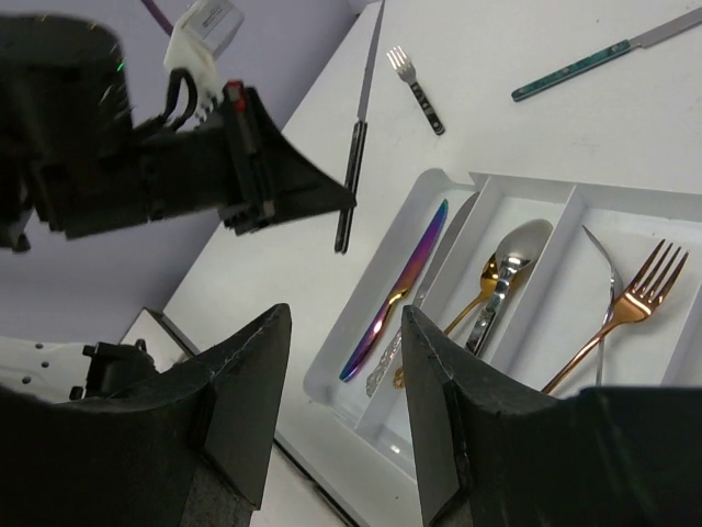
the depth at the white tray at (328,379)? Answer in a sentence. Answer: The z-distance from the camera to the white tray at (328,379) is 42.9 cm.
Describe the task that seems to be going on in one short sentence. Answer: Robot arms seem to be sorting cutlery into a divided tray.
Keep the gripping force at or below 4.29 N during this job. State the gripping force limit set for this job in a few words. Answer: 4.29 N
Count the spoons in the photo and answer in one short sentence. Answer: There are two spoons.
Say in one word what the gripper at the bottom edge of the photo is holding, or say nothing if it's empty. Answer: Nothing
